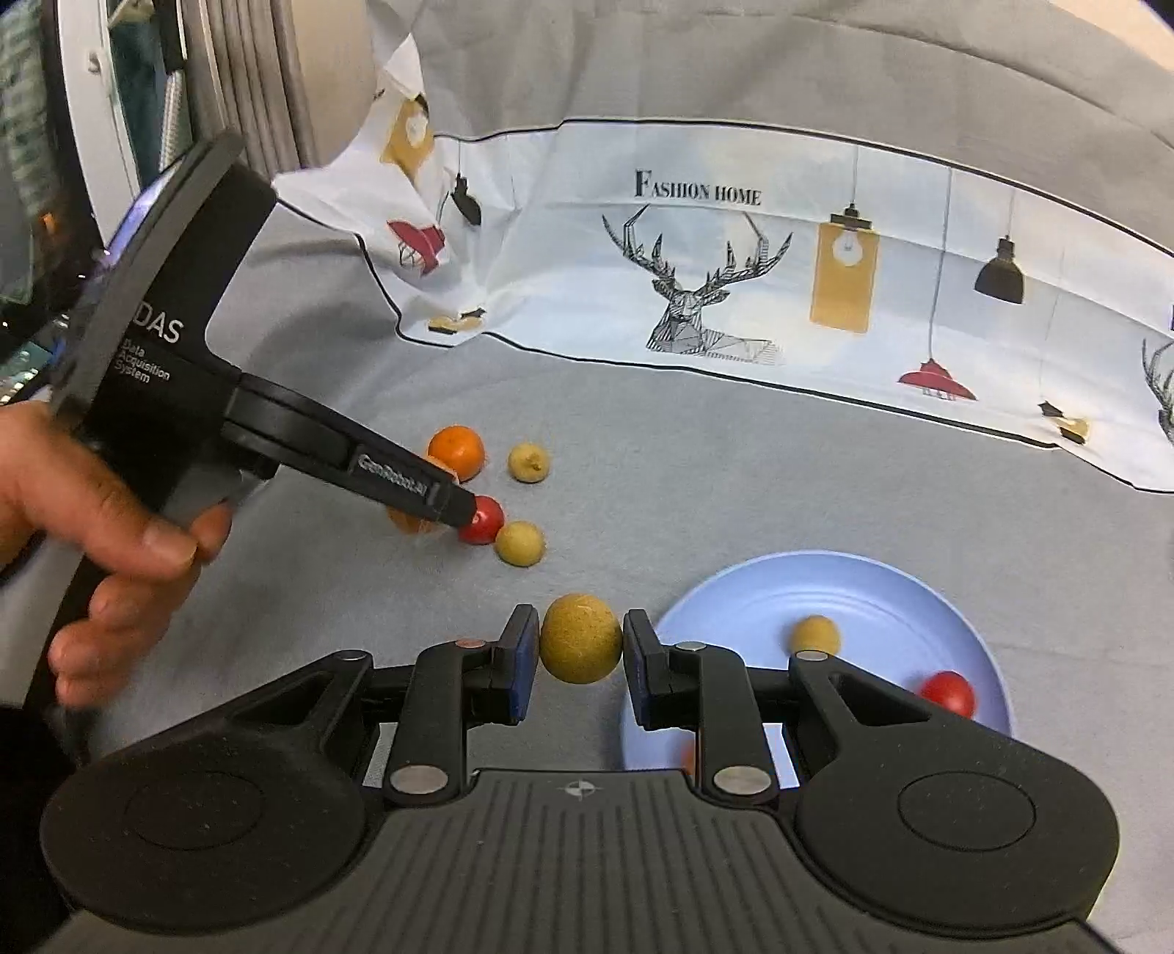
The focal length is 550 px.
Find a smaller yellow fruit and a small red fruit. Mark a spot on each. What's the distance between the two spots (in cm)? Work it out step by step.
Smaller yellow fruit: at (519, 544), depth ~ 31.3 cm
Small red fruit: at (491, 518), depth ~ 32.4 cm
Gap in the image plane ~ 2.3 cm
Depth gap = 32.4 - 31.3 = 1.1 cm
Total distance = sqrt(gap in the image plane**2 + depth gap**2) = sqrt(2.3**2 + 1.1**2) = 2.5 cm
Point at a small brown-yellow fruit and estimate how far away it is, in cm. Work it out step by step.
Pixel: (580, 641)
Edge pixels: (580, 594), (580, 683)
Size in pixels = 683 - 594 = 89 px
Physical size ~ 2.3 cm
Depth = focal length * physical size / size in pixels = 550 * 2.3 / 89 = 14.2 cm
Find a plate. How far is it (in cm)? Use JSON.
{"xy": [902, 634], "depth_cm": 25.8}
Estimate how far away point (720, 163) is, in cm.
45.7
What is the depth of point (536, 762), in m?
0.235
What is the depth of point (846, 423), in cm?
39.5
